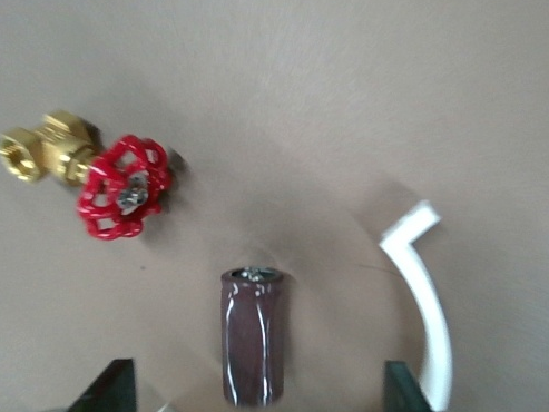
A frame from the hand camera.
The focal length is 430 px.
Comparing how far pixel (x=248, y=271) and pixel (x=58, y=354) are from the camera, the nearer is pixel (x=248, y=271).
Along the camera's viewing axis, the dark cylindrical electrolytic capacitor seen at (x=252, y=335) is 19.9 cm out.
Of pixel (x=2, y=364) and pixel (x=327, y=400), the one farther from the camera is pixel (x=2, y=364).
